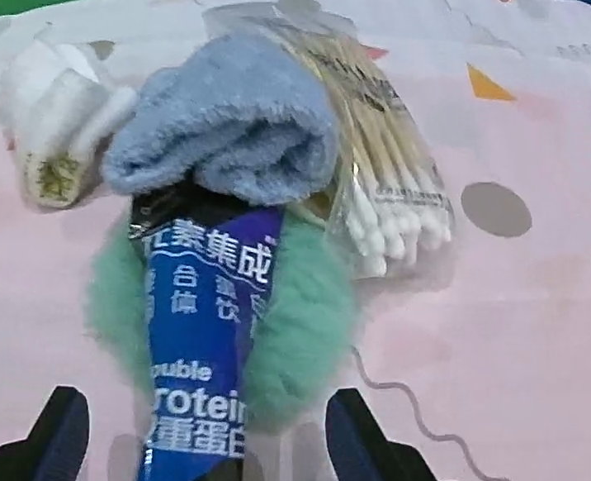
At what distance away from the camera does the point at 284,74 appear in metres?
0.143

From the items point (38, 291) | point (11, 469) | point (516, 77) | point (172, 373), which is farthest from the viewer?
point (516, 77)

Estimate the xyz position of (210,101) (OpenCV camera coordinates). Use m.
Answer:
(-0.022, -0.037, 0.130)

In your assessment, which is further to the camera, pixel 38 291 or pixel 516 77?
pixel 516 77

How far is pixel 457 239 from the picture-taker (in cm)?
19.1

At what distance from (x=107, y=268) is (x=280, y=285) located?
5.4 cm

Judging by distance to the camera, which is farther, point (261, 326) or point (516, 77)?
point (516, 77)

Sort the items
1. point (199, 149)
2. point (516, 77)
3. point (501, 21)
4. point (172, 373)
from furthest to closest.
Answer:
point (501, 21) > point (516, 77) > point (199, 149) > point (172, 373)

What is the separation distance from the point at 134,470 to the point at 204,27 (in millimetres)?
265

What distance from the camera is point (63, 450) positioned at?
9.0cm

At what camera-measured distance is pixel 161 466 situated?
3.65 inches

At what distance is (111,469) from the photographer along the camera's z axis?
0.129 meters

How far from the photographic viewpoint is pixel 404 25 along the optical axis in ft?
1.002

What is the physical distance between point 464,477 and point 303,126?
0.109m

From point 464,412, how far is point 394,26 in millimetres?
247

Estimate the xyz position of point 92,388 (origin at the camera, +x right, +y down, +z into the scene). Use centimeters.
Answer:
(-6.3, 4.7, 14.6)

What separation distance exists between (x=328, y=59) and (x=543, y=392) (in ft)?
0.441

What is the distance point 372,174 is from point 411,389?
0.067m

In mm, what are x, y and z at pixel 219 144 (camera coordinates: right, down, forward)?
(-20, -26, 135)

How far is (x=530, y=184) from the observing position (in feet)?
0.695

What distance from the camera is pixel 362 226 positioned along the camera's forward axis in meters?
0.151

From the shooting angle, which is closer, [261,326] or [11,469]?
[11,469]

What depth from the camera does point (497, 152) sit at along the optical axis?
226mm
